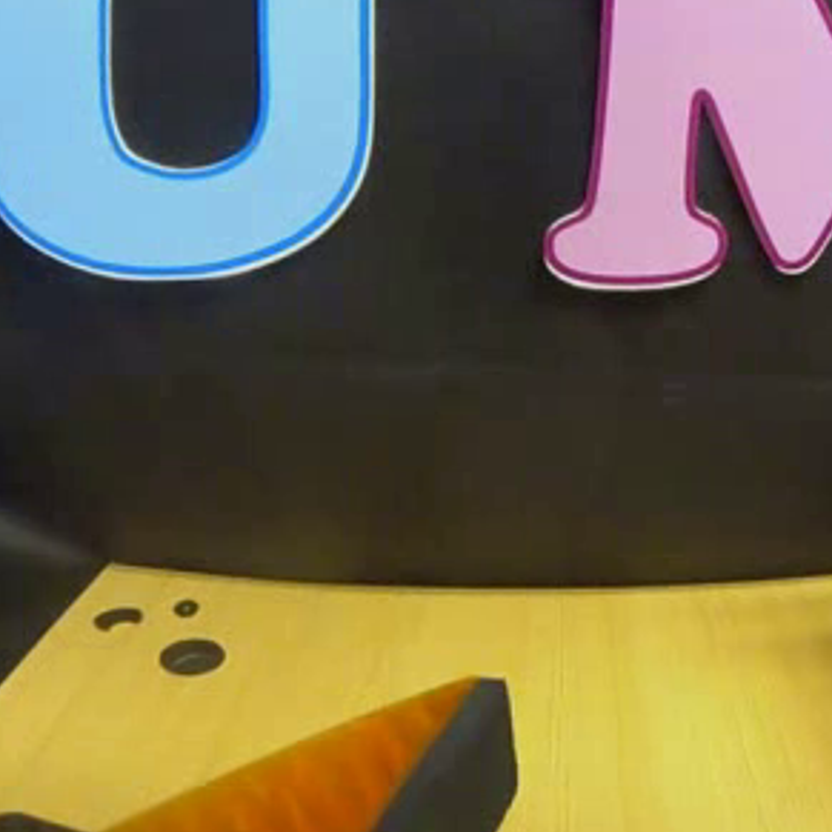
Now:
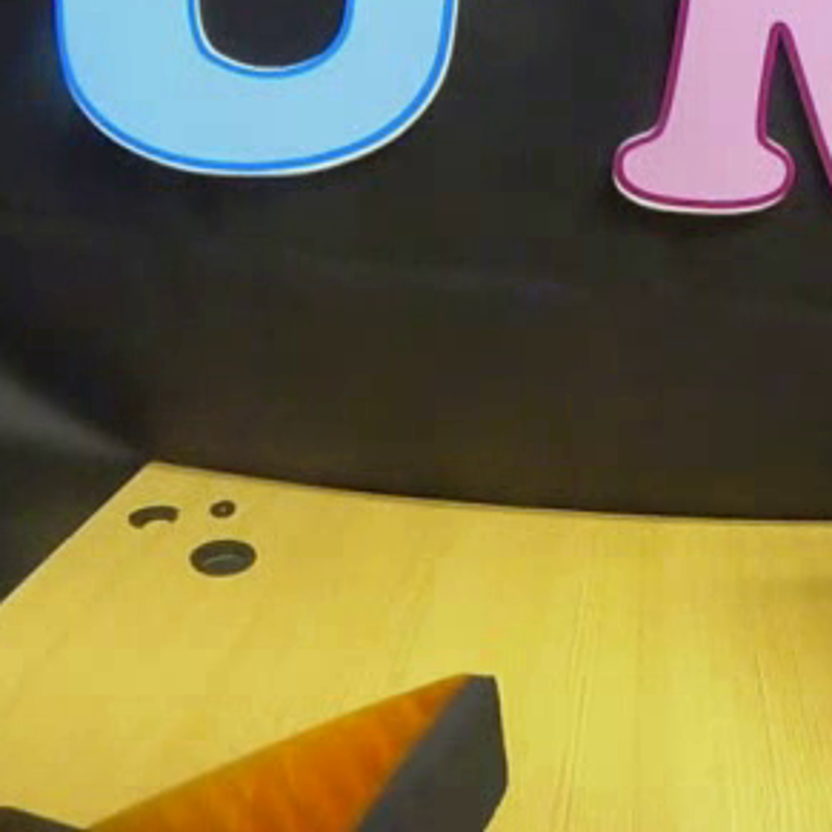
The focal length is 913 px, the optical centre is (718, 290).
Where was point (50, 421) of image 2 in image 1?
[5, 530]
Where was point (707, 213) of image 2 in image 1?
[641, 288]
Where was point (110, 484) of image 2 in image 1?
[71, 589]
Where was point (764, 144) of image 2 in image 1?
[695, 214]
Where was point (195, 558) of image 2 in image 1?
[165, 658]
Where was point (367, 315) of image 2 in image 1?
[310, 410]
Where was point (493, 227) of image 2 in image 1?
[428, 314]
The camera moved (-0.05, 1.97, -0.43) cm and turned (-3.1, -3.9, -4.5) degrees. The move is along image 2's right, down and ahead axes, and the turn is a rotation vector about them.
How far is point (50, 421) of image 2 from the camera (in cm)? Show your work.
Match in image 1: (5, 530)
Lens distortion: too large to triangulate
Depth ≈ 57.2 cm
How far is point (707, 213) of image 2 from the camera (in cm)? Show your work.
Match in image 1: (641, 288)
Lens distortion: too large to triangulate
Depth ≈ 57.3 cm
